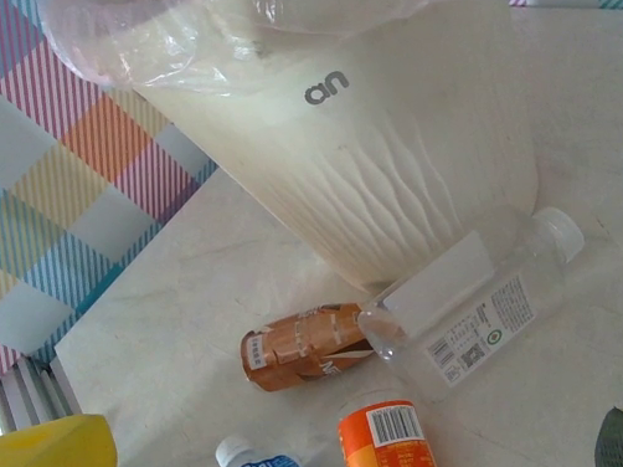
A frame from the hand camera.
(1) In image coordinates where y increases downward, which object has the bigger y value: the white bottle cap at (570,240) or the brown bottle at (308,345)?
Solution: the brown bottle
(2) If air were blown at the white bottle cap at (570,240) from the photo's middle outward, which way would the white bottle cap at (570,240) be pushed, right or left?
Solution: right
(3) Would pushing the white bottle cap at (570,240) away from the brown bottle at (308,345) send it rightward in this image?
Solution: yes
